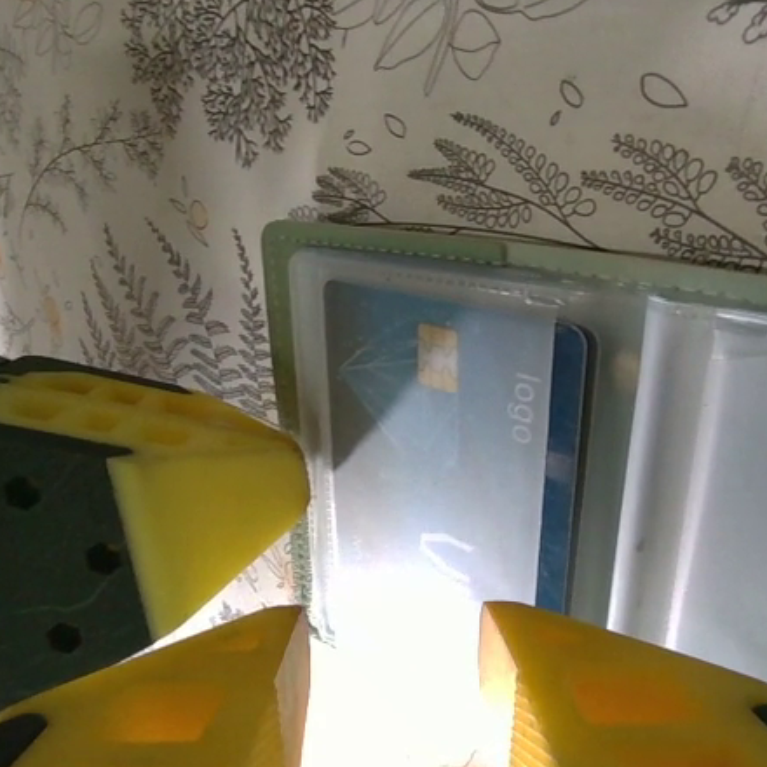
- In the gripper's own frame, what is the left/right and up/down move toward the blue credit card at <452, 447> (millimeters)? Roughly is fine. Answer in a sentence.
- Centering the claw on the blue credit card at <452, 447> means moving it 10 mm right and 12 mm up.
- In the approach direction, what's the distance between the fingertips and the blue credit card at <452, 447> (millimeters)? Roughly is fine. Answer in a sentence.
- Along the tool axis, the blue credit card at <452, 447> sits beyond the tool tip by 31 mm.
